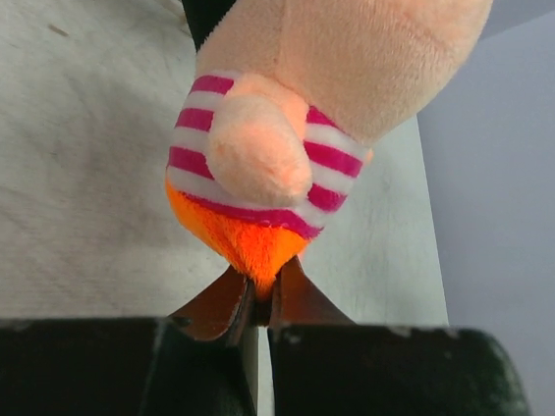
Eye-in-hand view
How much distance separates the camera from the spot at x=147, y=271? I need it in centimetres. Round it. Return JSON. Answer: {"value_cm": 25}
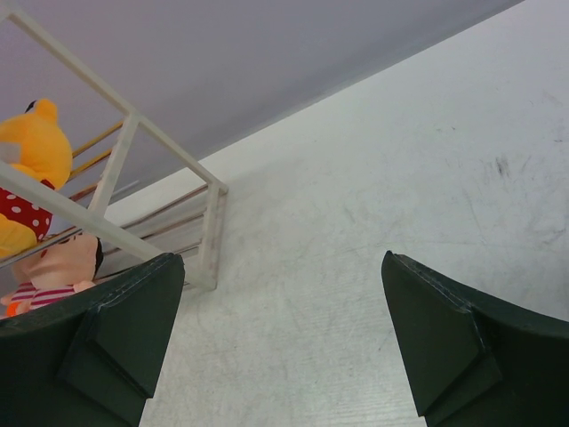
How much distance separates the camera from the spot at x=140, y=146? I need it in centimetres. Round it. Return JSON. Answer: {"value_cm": 72}
